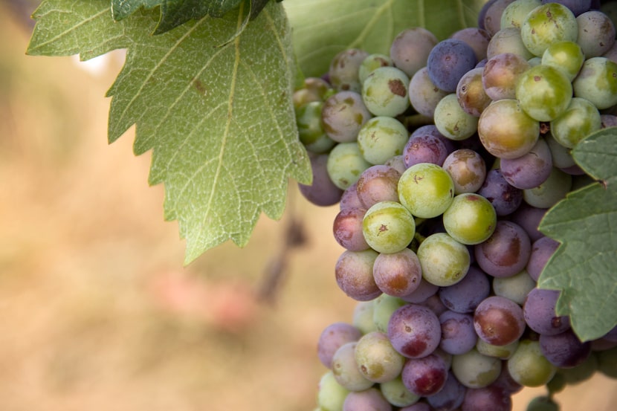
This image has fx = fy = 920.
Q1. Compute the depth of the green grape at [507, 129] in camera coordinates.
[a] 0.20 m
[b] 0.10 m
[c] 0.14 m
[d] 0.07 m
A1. [a] 0.20 m

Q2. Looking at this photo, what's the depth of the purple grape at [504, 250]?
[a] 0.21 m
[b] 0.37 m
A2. [a] 0.21 m

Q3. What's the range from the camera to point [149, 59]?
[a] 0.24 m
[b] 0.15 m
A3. [a] 0.24 m

